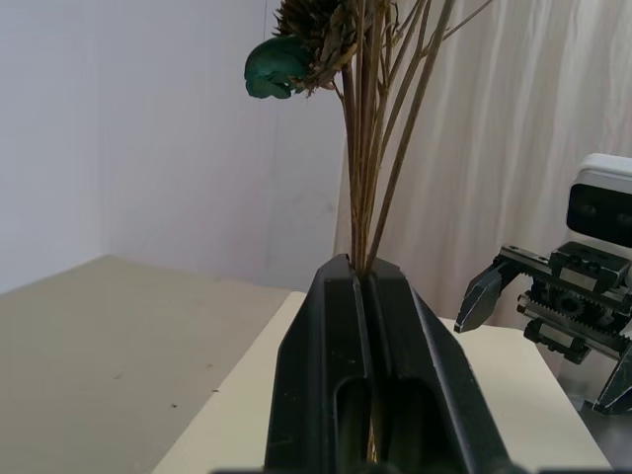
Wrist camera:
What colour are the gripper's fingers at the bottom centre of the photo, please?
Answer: The gripper's fingers are black.
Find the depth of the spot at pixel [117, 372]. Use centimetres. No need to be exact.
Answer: 44 centimeters
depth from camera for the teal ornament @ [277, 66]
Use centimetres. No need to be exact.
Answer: 10 centimeters
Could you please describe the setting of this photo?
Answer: It is an indoor space with a plain pale wall, a hanging curtain and light-coloured flat surfaces.
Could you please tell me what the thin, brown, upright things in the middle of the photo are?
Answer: Dried plant stems
